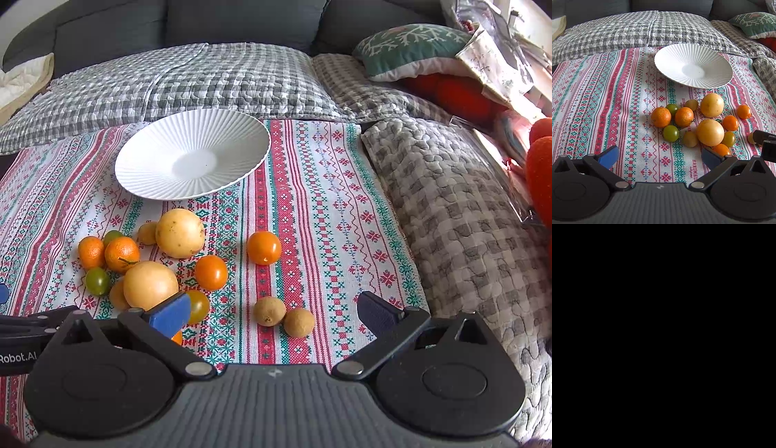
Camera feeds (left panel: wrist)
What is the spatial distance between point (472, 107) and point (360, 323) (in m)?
0.51

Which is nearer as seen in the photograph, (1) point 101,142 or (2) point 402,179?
(2) point 402,179

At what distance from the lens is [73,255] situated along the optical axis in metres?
0.23

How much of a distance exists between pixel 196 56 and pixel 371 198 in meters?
0.65

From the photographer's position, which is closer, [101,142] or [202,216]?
[202,216]

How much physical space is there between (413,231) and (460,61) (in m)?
0.40

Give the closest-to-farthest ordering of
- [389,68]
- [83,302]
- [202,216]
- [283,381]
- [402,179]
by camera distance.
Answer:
[283,381] < [83,302] < [202,216] < [402,179] < [389,68]

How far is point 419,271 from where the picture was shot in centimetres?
26.3

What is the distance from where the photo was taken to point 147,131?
1.110ft

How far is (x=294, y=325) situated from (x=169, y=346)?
0.15m

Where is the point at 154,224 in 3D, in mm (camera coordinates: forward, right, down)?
(255, -128, -11)

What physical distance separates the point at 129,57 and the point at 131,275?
0.86 meters

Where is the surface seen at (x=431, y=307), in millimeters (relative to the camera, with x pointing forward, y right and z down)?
(232, 171, 79)

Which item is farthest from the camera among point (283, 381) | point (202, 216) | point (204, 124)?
point (204, 124)

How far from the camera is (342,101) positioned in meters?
0.45

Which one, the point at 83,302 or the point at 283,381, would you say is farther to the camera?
the point at 83,302

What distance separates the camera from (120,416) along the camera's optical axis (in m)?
0.04

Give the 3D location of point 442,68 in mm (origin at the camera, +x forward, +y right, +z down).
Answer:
(368, 354, -348)

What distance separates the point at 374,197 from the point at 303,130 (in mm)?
157

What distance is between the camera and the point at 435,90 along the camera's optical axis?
1.383 ft

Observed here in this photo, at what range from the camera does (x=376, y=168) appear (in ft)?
1.19

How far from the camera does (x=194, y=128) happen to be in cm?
36.4

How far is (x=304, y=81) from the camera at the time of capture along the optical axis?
45.2cm
